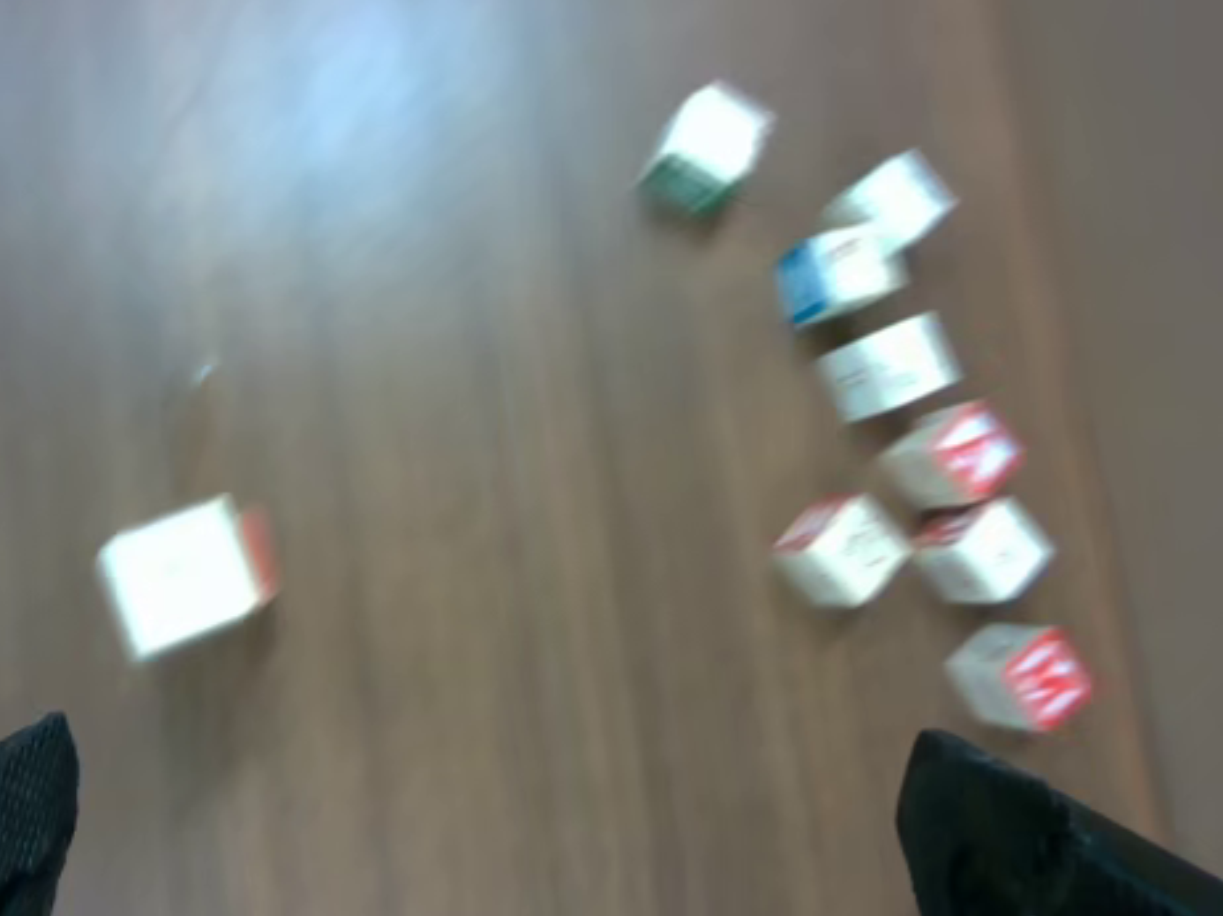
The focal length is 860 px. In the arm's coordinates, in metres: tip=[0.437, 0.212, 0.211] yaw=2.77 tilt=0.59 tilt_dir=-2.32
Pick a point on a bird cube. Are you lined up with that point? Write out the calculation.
Bird cube: pixel (843, 551)
Spot straight below the gripper: (343, 625)
Offset right in the picture: about 0.181 m
Offset up in the picture: about 0.028 m
Picture right, in the arm's axes = (cos(yaw), sin(yaw)) = (cos(2.77), sin(2.77)) = (-0.932, 0.363)
Picture up, in the arm's axes = (-sin(yaw), cos(yaw)) = (-0.363, -0.932)
Move = offset right * picture right + offset up * picture up = 0.181 * (-0.932, 0.363) + 0.028 * (-0.363, -0.932) = (-0.179, 0.040) m
New position = tip + move = (0.437, 0.212) + (-0.179, 0.040) = (0.258, 0.252) m
Length of the move = sqrt((-0.179)^2 + 0.040^2) = 0.183 m
Lined up (within 0.02 m)? 0.183 >= 0.02, so no
